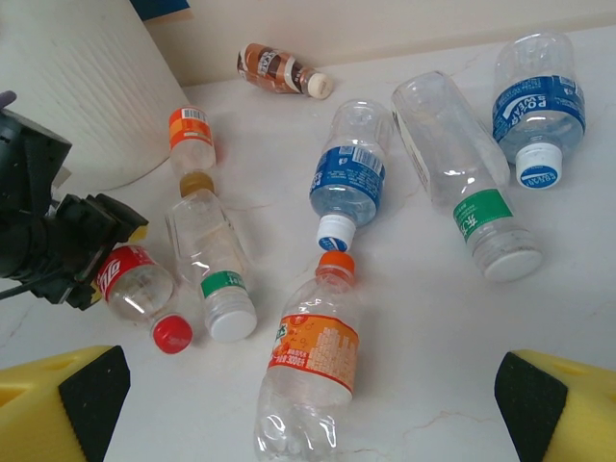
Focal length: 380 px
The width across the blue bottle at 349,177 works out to 5.9 centimetres.
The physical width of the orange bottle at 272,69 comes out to 5.4 centimetres.
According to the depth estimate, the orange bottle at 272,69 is 53.5 centimetres from the camera.
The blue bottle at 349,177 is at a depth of 31.8 centimetres.
